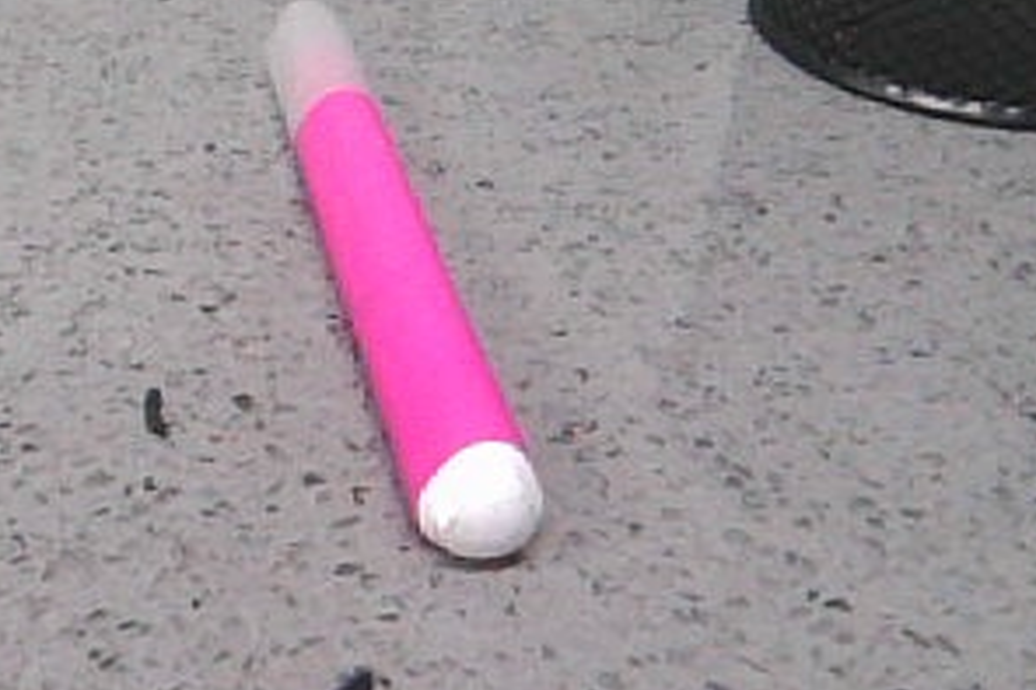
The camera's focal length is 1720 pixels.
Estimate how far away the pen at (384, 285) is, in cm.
23.9
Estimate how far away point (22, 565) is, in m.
0.198
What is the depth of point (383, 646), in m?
0.191
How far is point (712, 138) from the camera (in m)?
0.296
